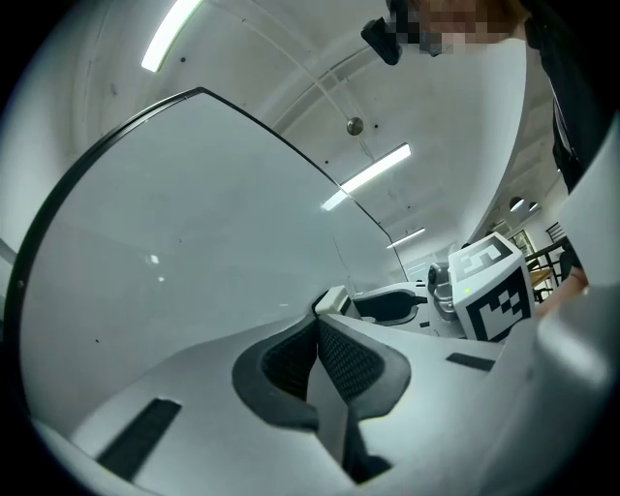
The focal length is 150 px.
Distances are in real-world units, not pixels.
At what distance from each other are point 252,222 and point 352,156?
2.81m

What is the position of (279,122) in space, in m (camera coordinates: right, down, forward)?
(-0.410, -1.567, 1.500)

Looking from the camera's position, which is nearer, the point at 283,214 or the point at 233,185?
the point at 233,185

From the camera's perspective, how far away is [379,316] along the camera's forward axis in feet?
0.62

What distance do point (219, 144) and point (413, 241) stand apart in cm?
608.3

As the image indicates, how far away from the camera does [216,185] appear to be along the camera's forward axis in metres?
0.15

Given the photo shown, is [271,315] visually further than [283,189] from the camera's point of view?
No

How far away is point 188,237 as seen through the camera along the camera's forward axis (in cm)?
11.0

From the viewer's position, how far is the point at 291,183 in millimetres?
290

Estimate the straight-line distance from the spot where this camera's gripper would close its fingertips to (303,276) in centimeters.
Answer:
9.6

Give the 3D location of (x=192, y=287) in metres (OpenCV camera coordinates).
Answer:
(-0.098, 0.034, 0.098)

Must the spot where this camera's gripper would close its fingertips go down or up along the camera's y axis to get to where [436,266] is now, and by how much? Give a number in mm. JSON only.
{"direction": "up", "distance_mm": 31}

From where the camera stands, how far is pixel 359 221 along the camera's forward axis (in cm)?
56.9

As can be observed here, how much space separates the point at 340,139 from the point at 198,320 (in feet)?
8.84

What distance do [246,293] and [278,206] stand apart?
5.70 inches

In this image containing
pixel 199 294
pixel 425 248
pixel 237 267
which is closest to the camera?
pixel 199 294

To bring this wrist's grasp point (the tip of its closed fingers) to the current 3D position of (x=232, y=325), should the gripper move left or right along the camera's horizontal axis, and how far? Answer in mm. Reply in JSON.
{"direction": "left", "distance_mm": 79}

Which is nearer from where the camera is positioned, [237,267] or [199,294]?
[199,294]

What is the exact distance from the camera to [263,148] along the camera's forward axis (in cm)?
27.5

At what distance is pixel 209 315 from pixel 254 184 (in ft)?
0.61

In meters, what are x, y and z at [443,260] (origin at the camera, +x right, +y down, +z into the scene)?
(4.535, 0.479, 4.046)

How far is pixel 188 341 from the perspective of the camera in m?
0.10

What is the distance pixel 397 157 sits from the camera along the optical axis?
1.57 metres

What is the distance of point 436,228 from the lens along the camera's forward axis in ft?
15.00

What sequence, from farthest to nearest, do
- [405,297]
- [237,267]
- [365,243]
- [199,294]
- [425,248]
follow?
1. [425,248]
2. [365,243]
3. [405,297]
4. [237,267]
5. [199,294]

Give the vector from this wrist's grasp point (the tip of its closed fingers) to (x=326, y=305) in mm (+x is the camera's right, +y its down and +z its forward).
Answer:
(10, 17, 55)

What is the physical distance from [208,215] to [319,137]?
8.054 feet
